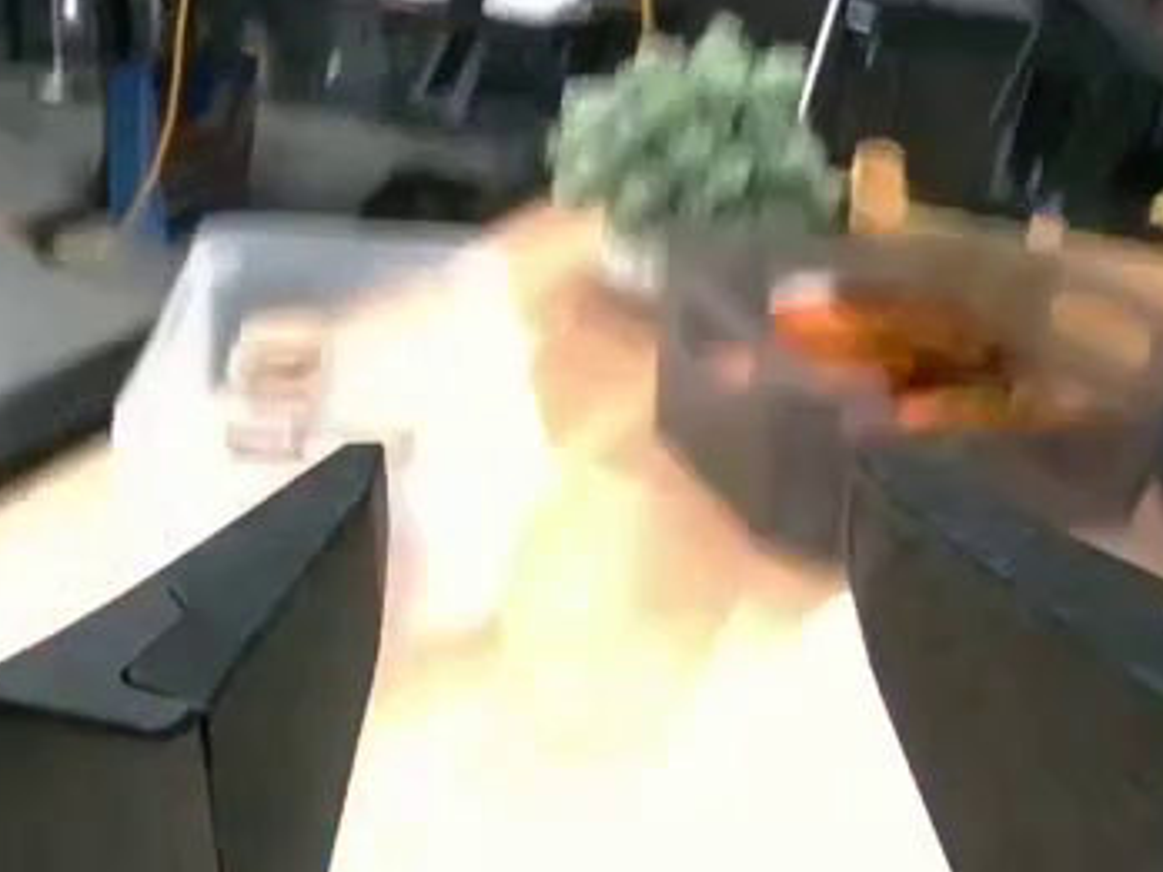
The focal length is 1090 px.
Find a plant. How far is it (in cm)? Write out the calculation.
Location: (686, 148)
Endpoints: (556, 134), (796, 119)
Apparent size = sqrt((796 - 556)^2 + (134 - 119)^2) = 240 px
True size ≈ 12.2 cm
Distance from the camera = focal length * true size / apparent size = 1090 * 12.2 / 240 = 55.4 cm
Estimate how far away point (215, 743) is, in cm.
6.1
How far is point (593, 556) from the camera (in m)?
0.40
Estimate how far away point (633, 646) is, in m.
0.35
